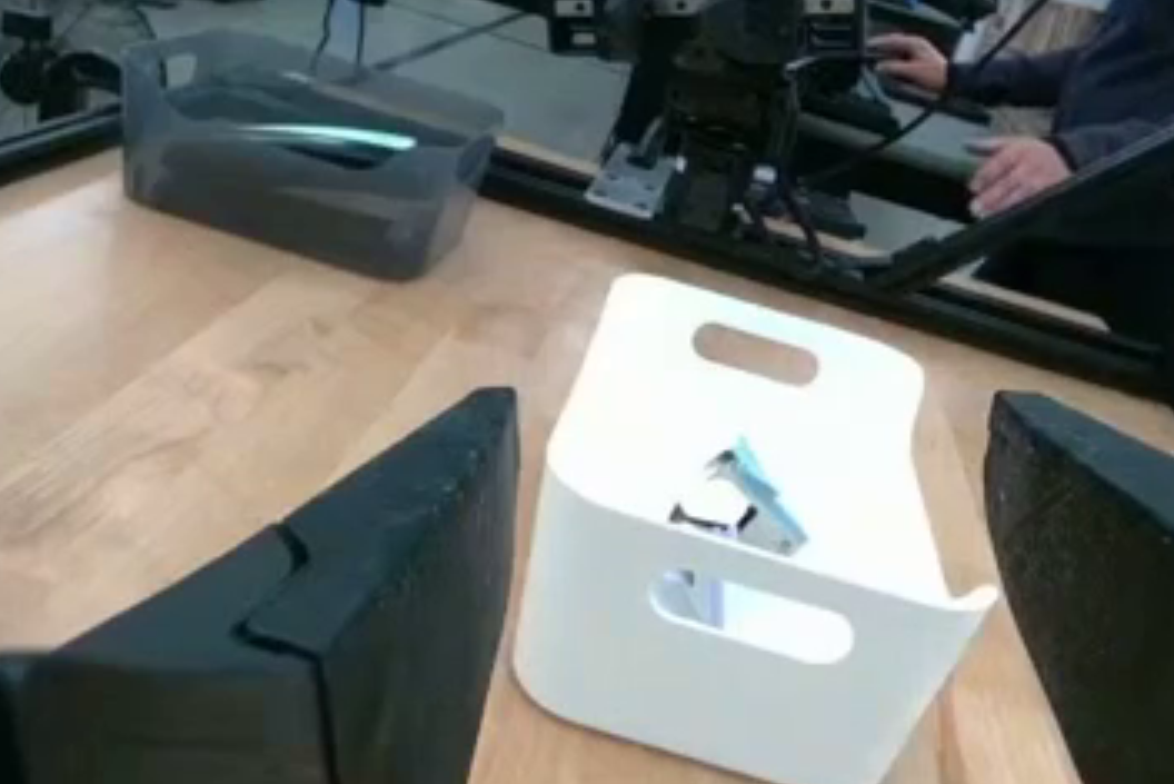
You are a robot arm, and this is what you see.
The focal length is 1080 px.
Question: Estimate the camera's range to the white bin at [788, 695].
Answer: 12.4 in

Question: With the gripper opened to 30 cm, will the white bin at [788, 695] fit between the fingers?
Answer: Yes

